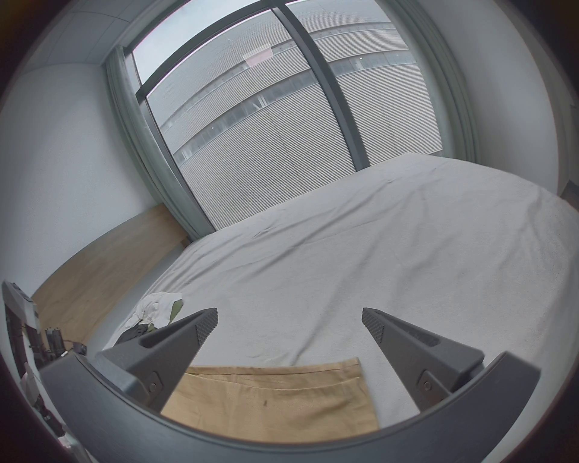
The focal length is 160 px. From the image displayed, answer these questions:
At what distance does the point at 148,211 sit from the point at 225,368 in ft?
4.473

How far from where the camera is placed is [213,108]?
915 millimetres

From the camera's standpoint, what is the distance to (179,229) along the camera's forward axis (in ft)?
4.034

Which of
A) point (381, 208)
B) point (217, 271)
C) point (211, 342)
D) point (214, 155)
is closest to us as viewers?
point (211, 342)

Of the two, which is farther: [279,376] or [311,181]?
[311,181]

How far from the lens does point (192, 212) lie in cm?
120.2

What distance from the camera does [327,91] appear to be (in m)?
0.795

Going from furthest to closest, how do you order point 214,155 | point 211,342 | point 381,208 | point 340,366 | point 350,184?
point 214,155, point 350,184, point 381,208, point 211,342, point 340,366

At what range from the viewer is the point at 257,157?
108.3 cm

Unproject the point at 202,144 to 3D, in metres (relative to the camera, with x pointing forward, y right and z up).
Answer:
(1.046, -0.688, 0.707)

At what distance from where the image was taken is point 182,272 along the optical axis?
749 millimetres

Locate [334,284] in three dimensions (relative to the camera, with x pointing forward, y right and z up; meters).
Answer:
(0.285, 0.089, -0.100)

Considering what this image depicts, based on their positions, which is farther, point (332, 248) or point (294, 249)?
point (294, 249)

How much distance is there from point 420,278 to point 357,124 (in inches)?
41.62

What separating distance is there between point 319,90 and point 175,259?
1740 millimetres

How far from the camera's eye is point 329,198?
706mm

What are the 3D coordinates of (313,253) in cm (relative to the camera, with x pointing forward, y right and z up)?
(40.0, 6.4, -5.5)

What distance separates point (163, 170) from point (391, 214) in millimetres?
1501

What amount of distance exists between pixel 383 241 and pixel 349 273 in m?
0.114

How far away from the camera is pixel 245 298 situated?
36.7 cm

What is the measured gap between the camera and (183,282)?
24.57 inches

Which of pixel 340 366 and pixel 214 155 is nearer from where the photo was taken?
pixel 340 366

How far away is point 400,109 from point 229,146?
1.283 meters
